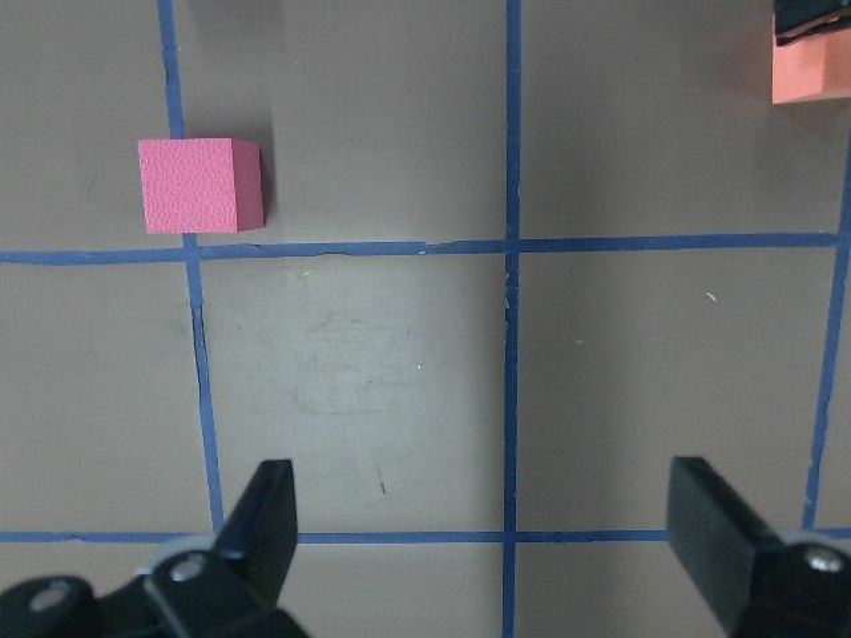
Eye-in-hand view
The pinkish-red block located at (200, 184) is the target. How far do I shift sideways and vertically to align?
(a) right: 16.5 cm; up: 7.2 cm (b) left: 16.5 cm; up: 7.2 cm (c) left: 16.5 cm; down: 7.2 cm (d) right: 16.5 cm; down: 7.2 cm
b
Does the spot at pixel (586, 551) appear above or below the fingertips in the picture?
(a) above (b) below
b
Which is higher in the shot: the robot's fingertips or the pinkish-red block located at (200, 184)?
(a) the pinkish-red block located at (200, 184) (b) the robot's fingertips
a
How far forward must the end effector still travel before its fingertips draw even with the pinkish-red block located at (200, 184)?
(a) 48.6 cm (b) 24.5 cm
b
